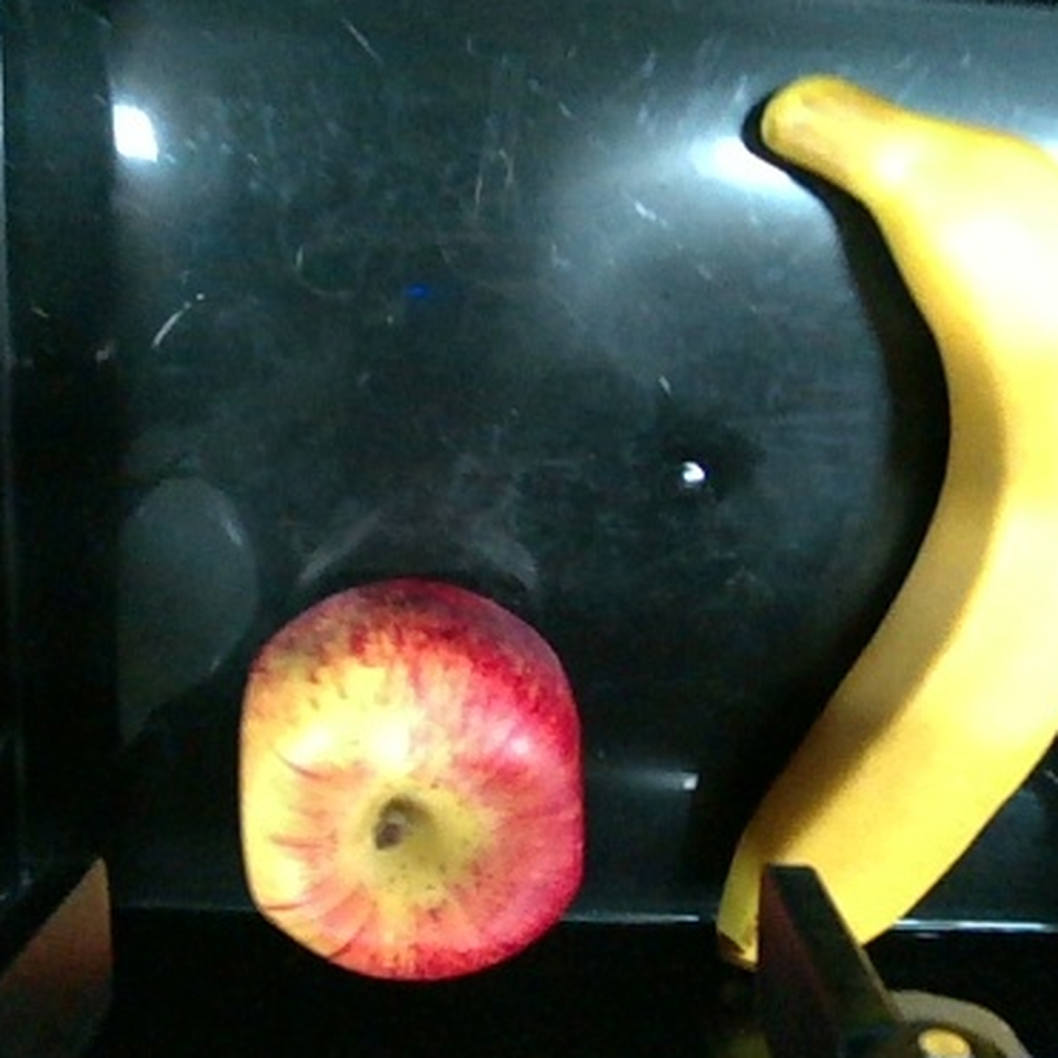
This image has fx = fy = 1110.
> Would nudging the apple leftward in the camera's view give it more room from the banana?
yes
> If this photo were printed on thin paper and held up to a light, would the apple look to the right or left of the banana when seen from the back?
right
